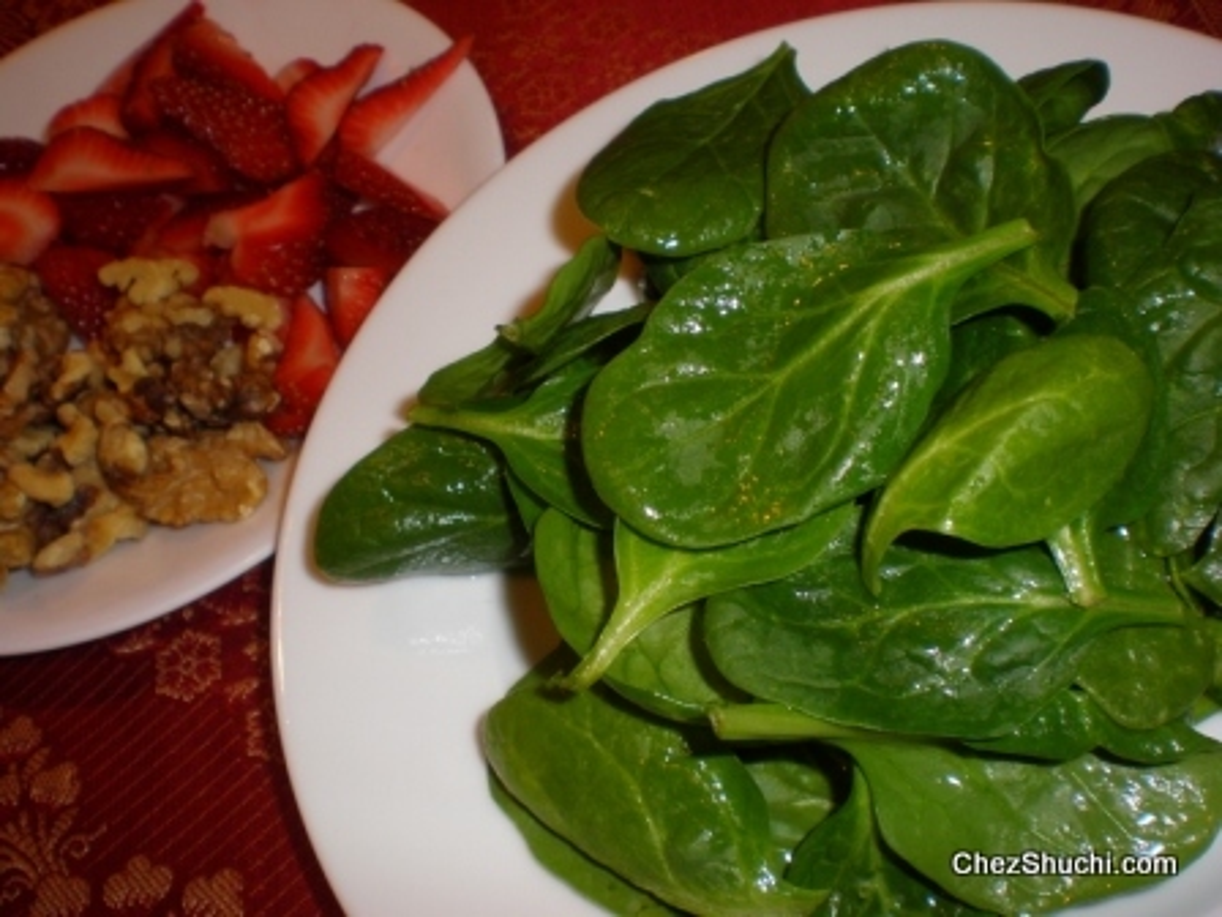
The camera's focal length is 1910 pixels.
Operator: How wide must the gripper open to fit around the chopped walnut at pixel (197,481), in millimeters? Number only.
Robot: 15
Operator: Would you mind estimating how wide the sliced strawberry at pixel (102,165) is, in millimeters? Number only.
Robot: 12
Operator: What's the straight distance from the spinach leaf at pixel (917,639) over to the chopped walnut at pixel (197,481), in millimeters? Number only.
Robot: 165
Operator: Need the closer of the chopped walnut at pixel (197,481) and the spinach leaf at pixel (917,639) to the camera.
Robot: spinach leaf
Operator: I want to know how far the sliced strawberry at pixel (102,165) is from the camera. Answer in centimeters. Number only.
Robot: 40.1
